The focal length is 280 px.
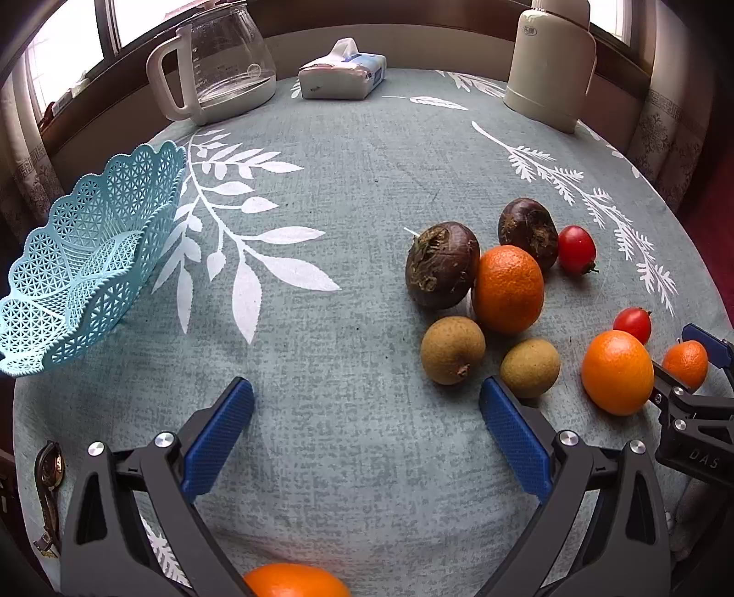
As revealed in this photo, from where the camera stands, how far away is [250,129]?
25.7cm

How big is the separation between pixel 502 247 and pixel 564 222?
0.109m

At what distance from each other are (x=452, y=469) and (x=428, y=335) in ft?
0.181

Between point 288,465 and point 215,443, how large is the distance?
3.2 cm

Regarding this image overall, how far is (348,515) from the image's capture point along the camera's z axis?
8.3 centimetres

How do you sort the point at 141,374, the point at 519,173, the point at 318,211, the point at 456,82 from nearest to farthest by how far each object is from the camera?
the point at 141,374 < the point at 318,211 < the point at 519,173 < the point at 456,82

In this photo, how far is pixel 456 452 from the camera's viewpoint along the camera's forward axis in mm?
94

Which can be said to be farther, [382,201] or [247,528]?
[382,201]

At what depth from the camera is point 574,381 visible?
10.8 centimetres

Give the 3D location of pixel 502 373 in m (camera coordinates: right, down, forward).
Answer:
(0.059, 0.031, 0.107)

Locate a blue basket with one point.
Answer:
(83,257)

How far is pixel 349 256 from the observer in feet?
0.505

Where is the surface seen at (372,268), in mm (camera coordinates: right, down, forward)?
(4, -17, 149)

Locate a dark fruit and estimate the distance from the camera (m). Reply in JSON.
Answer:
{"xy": [441, 264], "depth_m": 0.111}

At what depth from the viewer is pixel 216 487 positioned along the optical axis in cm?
8.7

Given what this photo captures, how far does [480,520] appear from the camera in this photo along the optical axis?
77mm

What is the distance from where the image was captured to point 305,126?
0.805 feet

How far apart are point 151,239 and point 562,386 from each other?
0.701ft

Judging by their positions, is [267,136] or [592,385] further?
[267,136]
